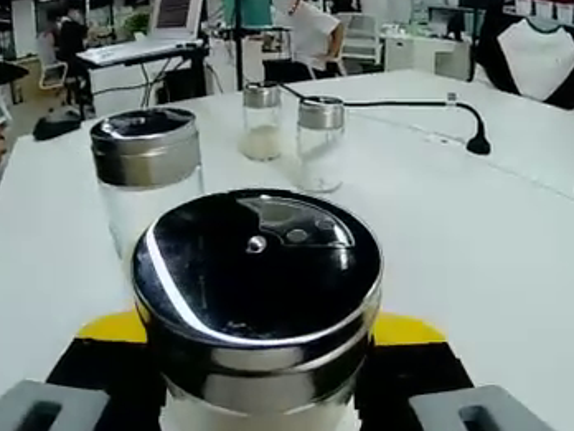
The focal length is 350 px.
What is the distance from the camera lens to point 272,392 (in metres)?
0.07

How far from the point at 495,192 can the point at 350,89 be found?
1.709 ft

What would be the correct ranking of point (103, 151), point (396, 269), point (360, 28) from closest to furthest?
point (103, 151) → point (396, 269) → point (360, 28)

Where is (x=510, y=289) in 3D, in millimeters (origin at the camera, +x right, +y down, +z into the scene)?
(163, 61, 213)

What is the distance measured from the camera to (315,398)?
0.07m

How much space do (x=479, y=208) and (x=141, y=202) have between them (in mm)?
305

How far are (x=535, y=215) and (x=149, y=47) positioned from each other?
815 mm

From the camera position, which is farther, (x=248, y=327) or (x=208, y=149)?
(x=208, y=149)

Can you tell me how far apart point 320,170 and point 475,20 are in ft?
12.52

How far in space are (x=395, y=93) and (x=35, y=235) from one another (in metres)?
0.76

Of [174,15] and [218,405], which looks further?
[174,15]

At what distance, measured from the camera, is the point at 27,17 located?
358.3 cm

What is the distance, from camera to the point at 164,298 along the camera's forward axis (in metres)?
0.07

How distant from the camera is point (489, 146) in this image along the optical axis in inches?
16.48

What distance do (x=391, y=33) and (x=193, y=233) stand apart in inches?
150.25

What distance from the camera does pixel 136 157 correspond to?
134 millimetres

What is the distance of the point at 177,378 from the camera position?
0.07 m

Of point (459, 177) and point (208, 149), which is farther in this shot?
point (208, 149)

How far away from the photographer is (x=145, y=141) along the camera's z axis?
0.434 ft

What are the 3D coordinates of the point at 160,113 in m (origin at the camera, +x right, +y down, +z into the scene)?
(-0.064, -0.051, 0.162)

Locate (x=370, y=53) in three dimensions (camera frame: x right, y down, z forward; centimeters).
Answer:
(94.2, -172.8, 342.3)

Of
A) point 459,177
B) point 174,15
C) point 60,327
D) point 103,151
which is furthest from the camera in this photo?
point 174,15

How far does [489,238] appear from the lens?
0.27 m
